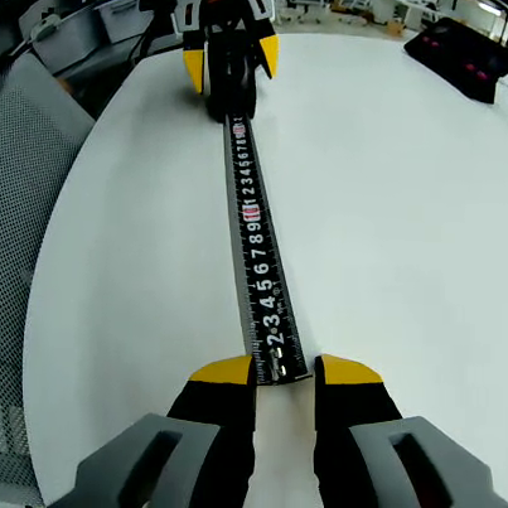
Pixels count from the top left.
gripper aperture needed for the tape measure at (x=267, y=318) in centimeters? 2.5
